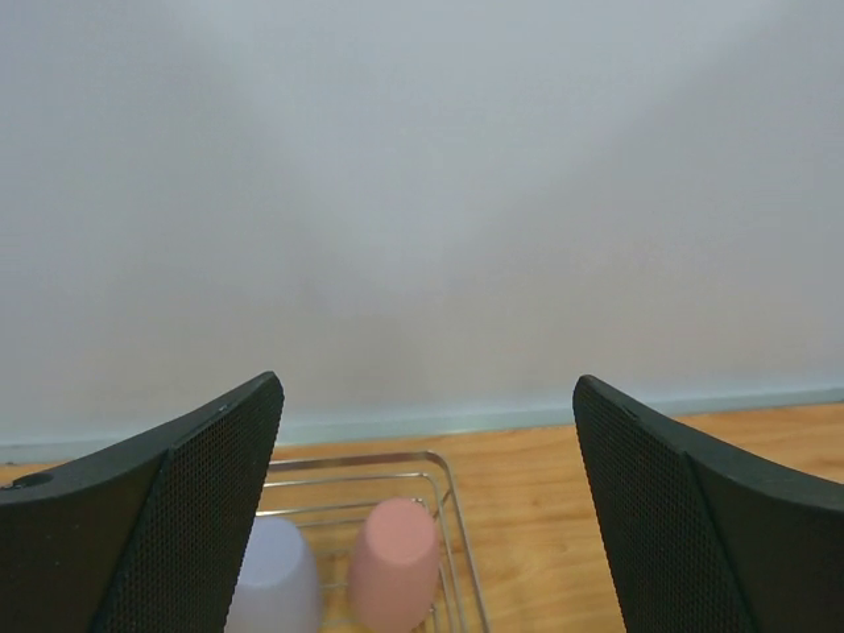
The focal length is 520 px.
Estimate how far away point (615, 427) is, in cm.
12.1
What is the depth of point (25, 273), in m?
0.420
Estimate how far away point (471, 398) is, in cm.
62.0
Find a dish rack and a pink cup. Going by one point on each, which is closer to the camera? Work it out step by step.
Dish rack: at (326, 495), depth: about 52.8 cm
Pink cup: at (393, 570), depth: about 35.5 cm
Depths: 35.5 < 52.8
Closer: pink cup
